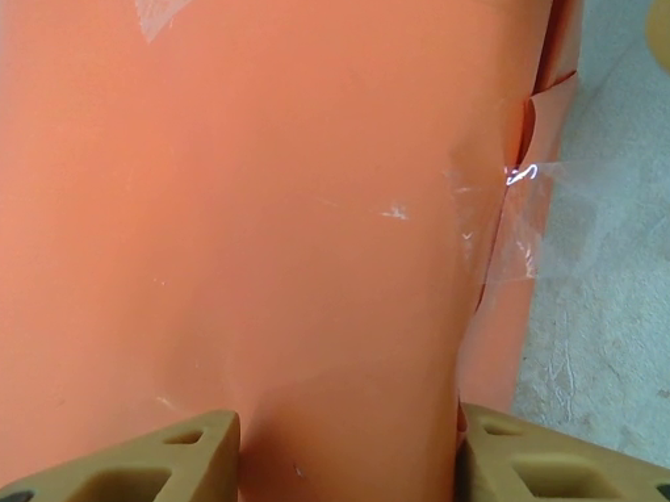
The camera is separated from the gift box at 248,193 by 10.0 cm.
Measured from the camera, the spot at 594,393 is 12.9 cm away.
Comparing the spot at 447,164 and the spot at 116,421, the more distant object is the spot at 116,421.
